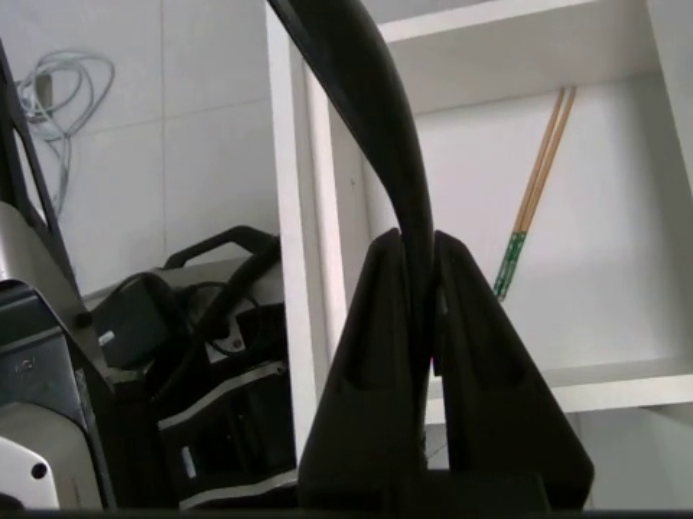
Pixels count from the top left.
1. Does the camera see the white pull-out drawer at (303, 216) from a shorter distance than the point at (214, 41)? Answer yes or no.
Yes.
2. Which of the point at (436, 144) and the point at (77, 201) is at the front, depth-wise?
The point at (436, 144) is nearer.
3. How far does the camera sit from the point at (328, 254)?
That's 14.7 in.
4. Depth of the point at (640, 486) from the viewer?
Its depth is about 17.3 in.
